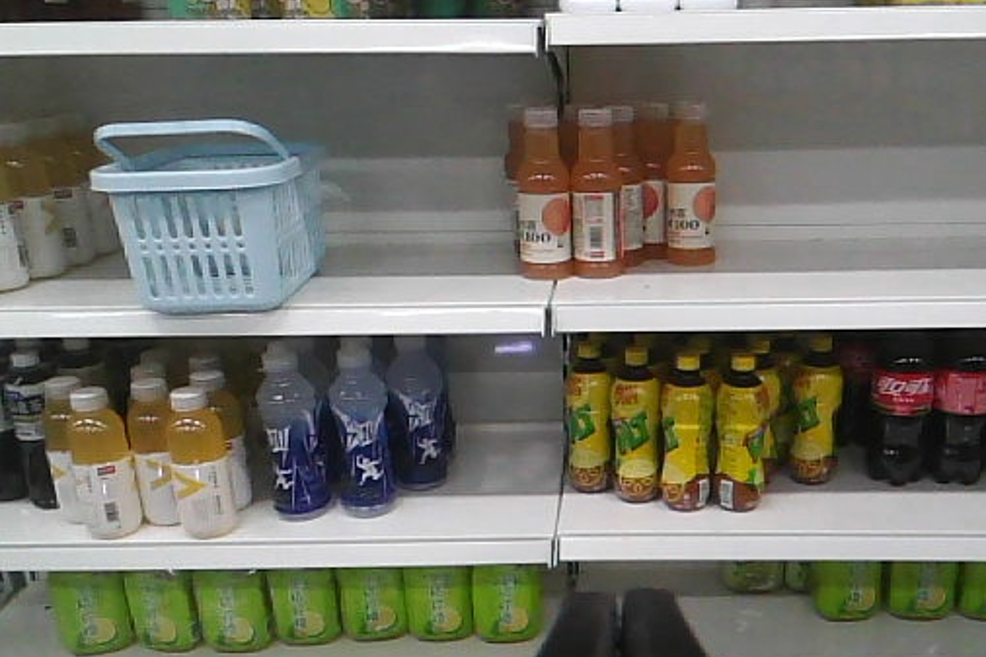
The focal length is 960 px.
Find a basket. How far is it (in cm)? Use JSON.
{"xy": [221, 221], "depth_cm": 101.1}
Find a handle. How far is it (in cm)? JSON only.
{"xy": [199, 127], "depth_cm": 97.6}
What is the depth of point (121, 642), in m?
1.427
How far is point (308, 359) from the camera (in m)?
1.234
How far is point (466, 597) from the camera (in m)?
1.419
